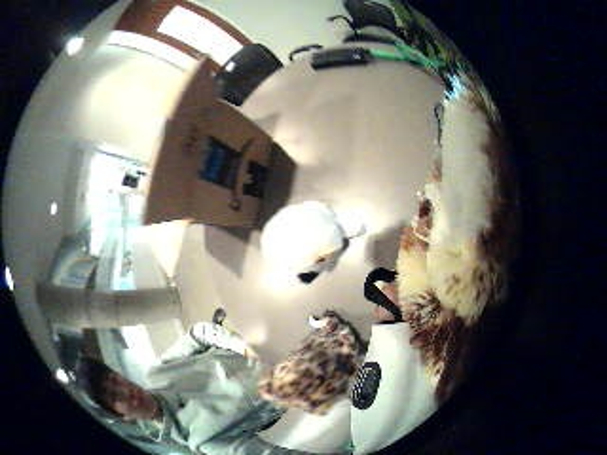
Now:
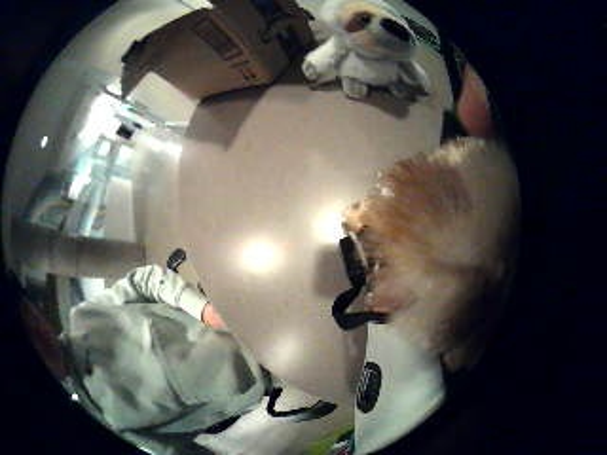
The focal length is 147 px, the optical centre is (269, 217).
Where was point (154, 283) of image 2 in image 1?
[209, 336]
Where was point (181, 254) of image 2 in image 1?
[221, 312]
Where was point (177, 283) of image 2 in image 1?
[225, 333]
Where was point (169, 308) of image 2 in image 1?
[227, 351]
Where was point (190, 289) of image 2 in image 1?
[235, 336]
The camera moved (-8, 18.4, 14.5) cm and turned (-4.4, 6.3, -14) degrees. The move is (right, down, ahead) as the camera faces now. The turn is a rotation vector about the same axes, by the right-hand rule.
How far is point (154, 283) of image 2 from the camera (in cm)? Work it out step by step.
In image 1: (209, 336)
Lens distortion: too large to triangulate
Depth by eye ~ 30.8 cm
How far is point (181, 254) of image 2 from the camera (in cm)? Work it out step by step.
In image 1: (221, 312)
Lens distortion: too large to triangulate
Depth by eye ~ 38.5 cm
